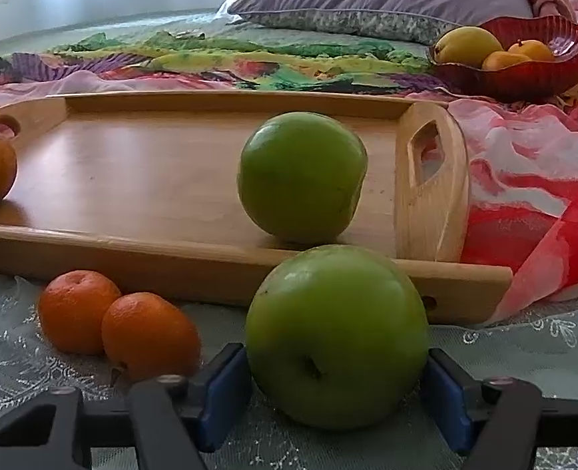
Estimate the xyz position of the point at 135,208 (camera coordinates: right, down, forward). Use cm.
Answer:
(-8.4, -1.4, 26.4)

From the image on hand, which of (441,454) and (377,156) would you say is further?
(377,156)

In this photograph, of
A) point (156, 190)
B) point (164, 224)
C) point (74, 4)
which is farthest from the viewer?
point (74, 4)

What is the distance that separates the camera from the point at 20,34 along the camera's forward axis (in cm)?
155.1

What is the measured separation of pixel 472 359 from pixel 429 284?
0.032 meters

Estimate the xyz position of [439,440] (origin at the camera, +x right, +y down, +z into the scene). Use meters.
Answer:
(0.044, 0.062, 0.136)

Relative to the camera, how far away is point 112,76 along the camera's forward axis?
0.566 meters

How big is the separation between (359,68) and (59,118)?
345mm

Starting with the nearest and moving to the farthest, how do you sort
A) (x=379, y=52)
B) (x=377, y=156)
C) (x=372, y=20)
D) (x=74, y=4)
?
(x=377, y=156), (x=379, y=52), (x=372, y=20), (x=74, y=4)

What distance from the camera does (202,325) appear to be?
0.623ft

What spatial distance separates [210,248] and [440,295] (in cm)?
8.8

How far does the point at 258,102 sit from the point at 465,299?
28.2cm

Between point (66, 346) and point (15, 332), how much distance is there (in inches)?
1.26

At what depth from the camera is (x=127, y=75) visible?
23.03 inches

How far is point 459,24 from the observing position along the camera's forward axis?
2.673ft

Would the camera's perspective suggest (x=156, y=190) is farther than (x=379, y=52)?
No

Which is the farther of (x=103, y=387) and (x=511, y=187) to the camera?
(x=511, y=187)

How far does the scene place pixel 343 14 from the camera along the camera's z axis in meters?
0.940

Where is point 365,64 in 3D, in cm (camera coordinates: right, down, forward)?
(9.1, -20.7, 57.6)

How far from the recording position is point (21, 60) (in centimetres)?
63.2

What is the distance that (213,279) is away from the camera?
192 mm

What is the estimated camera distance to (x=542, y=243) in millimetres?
194
